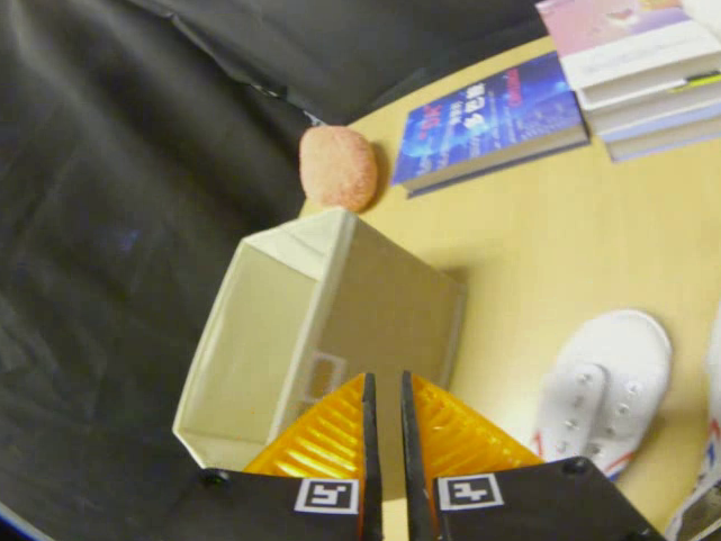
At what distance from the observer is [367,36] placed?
0.612 m

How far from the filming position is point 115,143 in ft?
1.994

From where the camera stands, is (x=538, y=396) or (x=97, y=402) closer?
(x=538, y=396)

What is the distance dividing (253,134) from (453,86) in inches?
19.57

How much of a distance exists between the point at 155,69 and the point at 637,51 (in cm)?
90.5

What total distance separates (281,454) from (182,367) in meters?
0.707

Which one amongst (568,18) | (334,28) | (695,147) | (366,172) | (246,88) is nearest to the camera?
(695,147)

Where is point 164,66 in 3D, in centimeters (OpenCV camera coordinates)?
(-47.4, -52.5, 64.8)

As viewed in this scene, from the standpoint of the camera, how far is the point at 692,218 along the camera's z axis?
200 mm

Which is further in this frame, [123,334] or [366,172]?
[123,334]

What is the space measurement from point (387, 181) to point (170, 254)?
18.49 inches

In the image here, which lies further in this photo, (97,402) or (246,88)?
(246,88)

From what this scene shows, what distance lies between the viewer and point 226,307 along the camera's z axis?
15.41 inches

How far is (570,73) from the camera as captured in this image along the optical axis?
23.9cm

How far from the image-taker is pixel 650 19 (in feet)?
0.594

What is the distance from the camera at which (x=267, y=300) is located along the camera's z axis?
42.5cm

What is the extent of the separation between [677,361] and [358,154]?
49.8 centimetres

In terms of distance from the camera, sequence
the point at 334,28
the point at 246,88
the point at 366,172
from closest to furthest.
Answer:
the point at 366,172
the point at 334,28
the point at 246,88

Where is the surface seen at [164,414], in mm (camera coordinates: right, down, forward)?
(-408, 352, 637)

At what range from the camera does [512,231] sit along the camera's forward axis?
34.3 centimetres

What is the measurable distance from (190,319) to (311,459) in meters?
0.706

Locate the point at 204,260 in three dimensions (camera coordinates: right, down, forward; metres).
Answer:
(-0.330, -0.018, 0.732)

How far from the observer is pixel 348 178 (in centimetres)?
51.4
